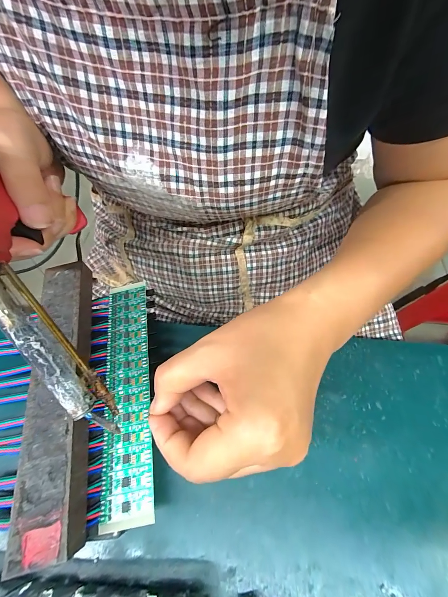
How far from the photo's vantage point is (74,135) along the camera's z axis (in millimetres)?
176

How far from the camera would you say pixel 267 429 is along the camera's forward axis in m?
0.113

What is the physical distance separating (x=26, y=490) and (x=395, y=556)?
8.17 inches

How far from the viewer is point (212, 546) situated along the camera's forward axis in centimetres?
15.2

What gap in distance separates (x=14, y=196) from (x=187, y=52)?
129 mm

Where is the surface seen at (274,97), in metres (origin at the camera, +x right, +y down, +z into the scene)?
(0.027, -0.108, 0.138)

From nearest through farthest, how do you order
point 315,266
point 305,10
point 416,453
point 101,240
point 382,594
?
point 305,10 < point 382,594 < point 416,453 < point 315,266 < point 101,240

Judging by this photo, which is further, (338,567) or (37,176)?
(37,176)

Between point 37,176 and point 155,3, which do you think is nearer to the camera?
point 155,3

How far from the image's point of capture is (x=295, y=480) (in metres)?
0.166

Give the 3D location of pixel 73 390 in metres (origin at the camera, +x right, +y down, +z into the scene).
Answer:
(-0.077, 0.047, 0.132)

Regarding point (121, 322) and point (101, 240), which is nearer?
point (121, 322)

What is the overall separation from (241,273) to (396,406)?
17.8 cm

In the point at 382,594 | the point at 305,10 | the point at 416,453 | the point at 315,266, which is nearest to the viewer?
the point at 305,10

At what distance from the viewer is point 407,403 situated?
18.3cm

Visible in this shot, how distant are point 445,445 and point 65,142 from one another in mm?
331

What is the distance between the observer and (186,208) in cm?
20.1

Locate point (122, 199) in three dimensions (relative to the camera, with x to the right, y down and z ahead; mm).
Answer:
(-89, -87, 226)

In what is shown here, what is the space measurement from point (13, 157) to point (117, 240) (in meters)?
0.143

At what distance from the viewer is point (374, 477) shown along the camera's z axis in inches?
6.44

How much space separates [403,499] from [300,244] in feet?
0.741

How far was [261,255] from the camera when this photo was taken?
0.282 m

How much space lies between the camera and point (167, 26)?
12.7 cm
